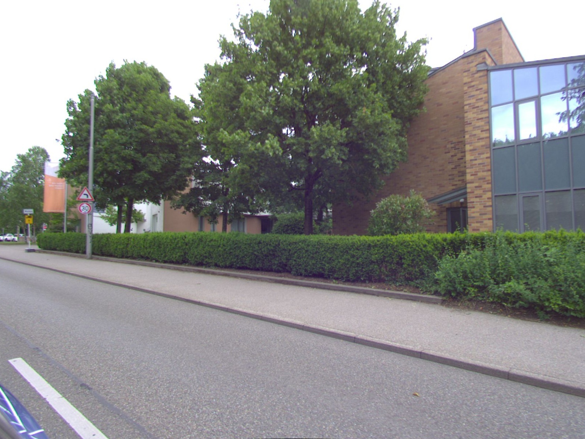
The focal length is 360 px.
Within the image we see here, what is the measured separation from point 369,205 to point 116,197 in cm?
1464

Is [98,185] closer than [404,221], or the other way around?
[404,221]

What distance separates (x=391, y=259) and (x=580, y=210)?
6372mm

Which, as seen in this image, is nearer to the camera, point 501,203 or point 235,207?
point 501,203

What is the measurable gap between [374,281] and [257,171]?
4.82m

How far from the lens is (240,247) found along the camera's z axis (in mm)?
12273

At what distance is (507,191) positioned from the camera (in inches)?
463

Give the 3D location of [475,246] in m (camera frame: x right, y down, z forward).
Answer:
(4.22, 0.59, 8.37)

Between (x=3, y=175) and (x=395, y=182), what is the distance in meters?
47.1

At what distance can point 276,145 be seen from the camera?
35.2 feet

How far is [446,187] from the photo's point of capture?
14794 millimetres

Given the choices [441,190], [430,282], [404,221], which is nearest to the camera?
[430,282]

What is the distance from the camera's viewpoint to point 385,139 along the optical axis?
38.1 ft

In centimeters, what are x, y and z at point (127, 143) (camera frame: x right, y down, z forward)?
(-930, -418, 2062)

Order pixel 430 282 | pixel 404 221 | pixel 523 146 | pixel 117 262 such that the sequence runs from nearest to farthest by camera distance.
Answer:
1. pixel 430 282
2. pixel 404 221
3. pixel 523 146
4. pixel 117 262

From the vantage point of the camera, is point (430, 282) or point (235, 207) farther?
point (235, 207)

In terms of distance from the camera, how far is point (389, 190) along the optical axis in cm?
1645

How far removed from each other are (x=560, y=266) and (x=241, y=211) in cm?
2186

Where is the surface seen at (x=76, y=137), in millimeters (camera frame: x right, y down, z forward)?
(-12539, -4615, 21304)

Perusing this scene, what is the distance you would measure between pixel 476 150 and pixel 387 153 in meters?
3.54

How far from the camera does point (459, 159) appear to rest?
14.5m

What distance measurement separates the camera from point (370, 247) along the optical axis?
30.1ft

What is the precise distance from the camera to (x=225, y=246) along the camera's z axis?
12801 millimetres
